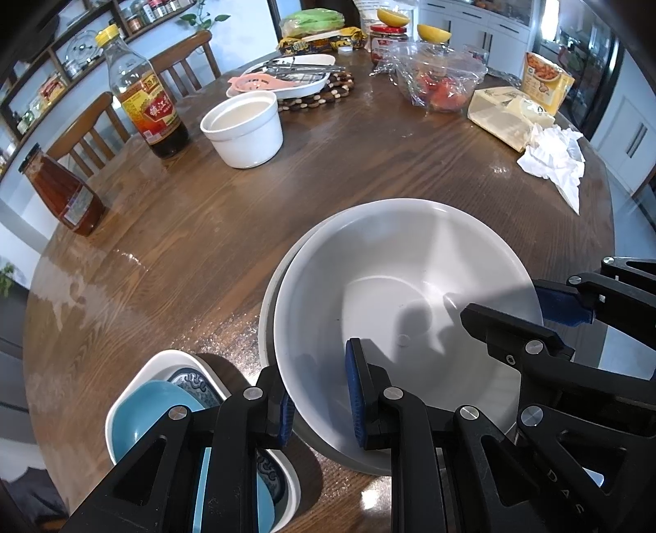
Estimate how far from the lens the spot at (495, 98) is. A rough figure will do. Estimated at 0.19m.
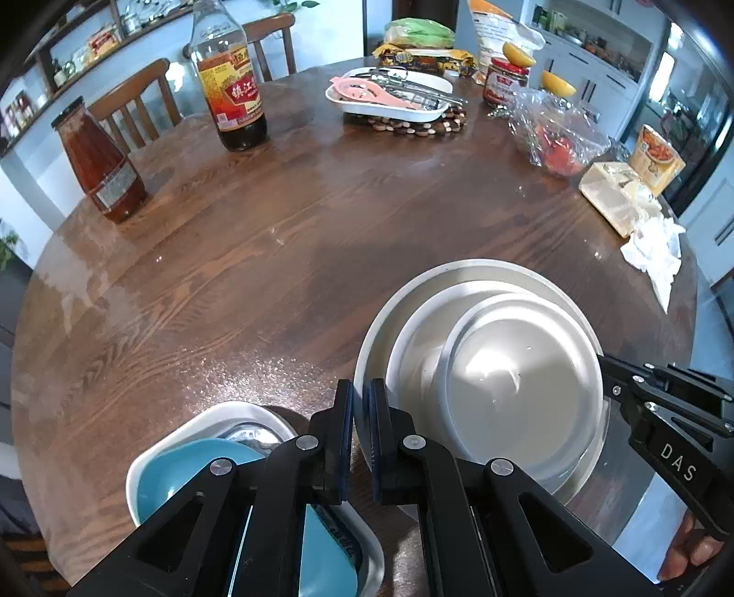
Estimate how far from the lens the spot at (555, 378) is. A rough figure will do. Estimated at 0.13m.
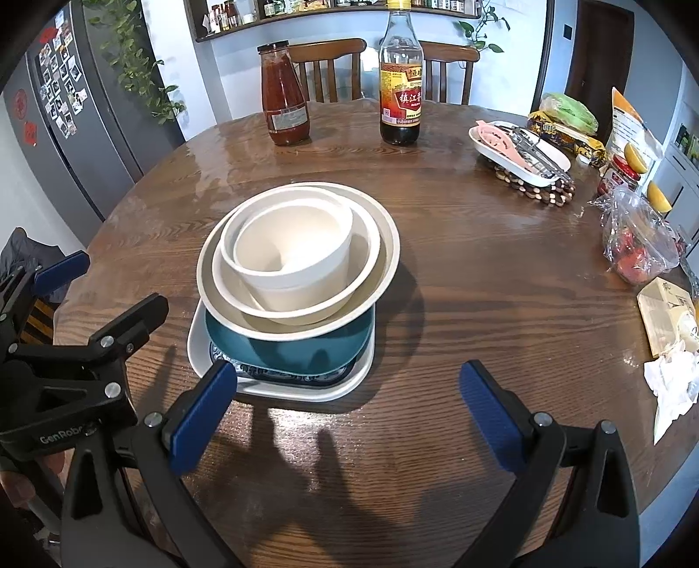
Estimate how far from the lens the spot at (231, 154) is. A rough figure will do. Estimated at 0.41m.
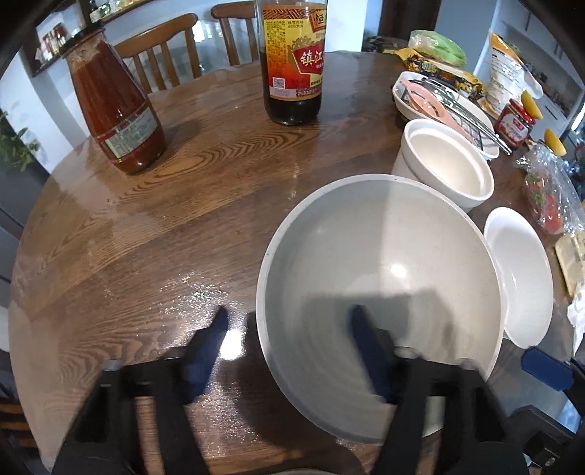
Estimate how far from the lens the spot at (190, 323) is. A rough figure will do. Estimated at 0.14m.
